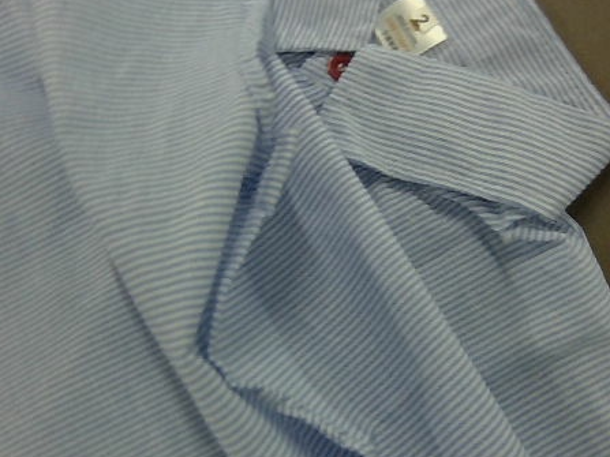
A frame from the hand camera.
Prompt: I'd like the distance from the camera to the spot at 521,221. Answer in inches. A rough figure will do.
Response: 9 in

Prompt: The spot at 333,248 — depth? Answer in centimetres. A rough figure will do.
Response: 23 cm

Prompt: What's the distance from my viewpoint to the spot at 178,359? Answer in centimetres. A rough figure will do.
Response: 21 cm

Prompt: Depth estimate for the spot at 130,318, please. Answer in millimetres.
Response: 253 mm

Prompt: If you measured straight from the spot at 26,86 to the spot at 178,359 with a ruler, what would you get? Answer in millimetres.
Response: 156 mm

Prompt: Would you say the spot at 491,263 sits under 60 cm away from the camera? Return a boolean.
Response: True

